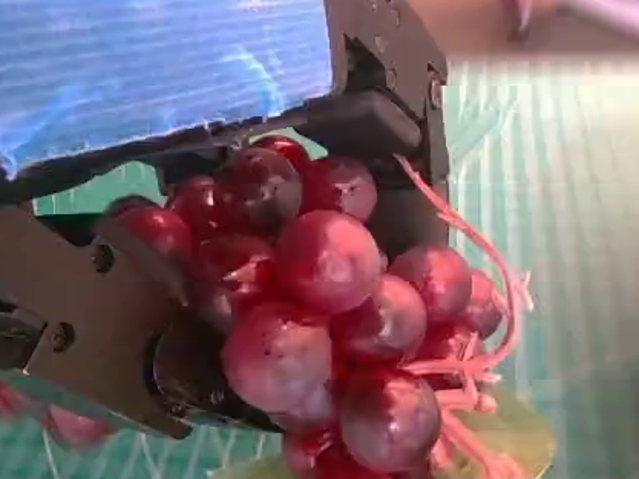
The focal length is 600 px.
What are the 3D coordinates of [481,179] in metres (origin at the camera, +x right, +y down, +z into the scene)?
(0.073, -0.027, 0.267)

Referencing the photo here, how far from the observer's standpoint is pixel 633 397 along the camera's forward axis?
0.18m

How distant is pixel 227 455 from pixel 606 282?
0.479ft

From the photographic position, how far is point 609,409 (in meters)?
0.18

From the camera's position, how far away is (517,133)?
0.29 metres

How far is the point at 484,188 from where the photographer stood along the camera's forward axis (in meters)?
0.26

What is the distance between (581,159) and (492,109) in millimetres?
57

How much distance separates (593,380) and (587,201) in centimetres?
9.0

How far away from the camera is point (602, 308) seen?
8.21 inches

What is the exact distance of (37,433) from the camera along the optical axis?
196 mm

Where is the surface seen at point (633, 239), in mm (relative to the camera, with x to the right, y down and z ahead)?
(123, 0, 231)

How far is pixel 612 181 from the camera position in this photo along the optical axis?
10.11 inches

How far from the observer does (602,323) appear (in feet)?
0.67

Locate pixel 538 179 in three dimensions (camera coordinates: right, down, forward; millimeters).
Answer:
(97, -26, 263)

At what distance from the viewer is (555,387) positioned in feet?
0.62
